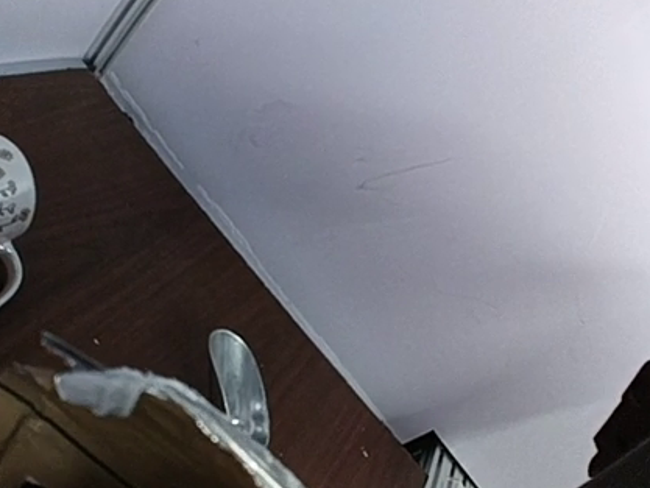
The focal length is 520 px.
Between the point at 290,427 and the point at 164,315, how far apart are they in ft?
0.563

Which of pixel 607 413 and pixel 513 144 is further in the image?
pixel 607 413

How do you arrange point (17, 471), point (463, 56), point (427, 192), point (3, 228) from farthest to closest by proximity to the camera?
point (427, 192) → point (463, 56) → point (3, 228) → point (17, 471)

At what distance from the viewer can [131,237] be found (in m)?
0.508

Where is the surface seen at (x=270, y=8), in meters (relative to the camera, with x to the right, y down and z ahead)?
(-0.063, -0.283, 0.587)

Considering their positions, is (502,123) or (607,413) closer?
(502,123)

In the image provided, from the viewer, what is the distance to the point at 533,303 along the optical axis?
59.4 centimetres

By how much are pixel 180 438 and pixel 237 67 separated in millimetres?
604

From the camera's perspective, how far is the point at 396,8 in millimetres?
544

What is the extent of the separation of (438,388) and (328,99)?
15.53 inches

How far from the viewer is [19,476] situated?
0.075 meters

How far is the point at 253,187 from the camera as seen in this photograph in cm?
66.2

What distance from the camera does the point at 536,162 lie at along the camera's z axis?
547 millimetres

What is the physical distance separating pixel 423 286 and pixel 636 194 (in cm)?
27.9

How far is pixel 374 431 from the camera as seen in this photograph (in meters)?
0.610

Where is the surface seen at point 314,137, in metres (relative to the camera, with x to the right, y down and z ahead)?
(-0.013, -0.127, 0.621)

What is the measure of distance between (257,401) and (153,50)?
0.479 meters

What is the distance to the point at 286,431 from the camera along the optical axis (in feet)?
1.651

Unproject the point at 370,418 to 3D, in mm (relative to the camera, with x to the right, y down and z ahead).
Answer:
(57, 214, 620)

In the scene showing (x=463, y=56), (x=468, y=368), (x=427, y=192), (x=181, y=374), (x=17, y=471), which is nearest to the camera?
(x=17, y=471)

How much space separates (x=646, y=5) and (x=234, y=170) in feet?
1.734

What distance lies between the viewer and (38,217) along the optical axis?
0.431 m
